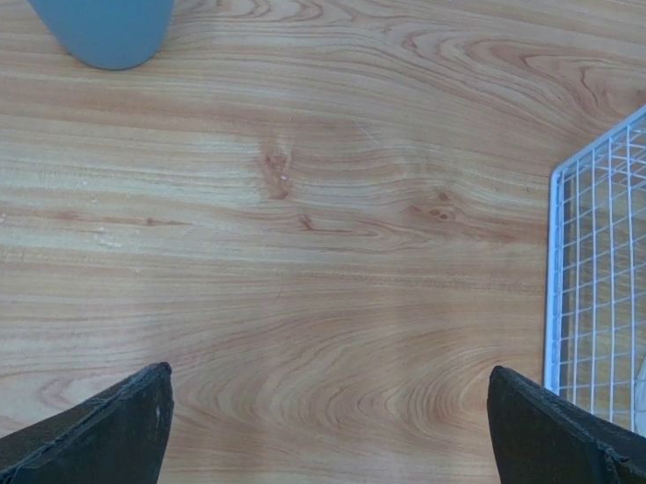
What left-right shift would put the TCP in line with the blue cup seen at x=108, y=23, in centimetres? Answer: Roughly 9.5 cm to the left for the blue cup seen at x=108, y=23.
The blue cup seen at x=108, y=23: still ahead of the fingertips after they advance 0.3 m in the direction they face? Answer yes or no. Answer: no
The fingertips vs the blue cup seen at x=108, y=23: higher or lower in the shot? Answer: The fingertips are lower in the shot.
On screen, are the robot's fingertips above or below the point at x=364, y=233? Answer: In the photo, the robot's fingertips are below the point at x=364, y=233.
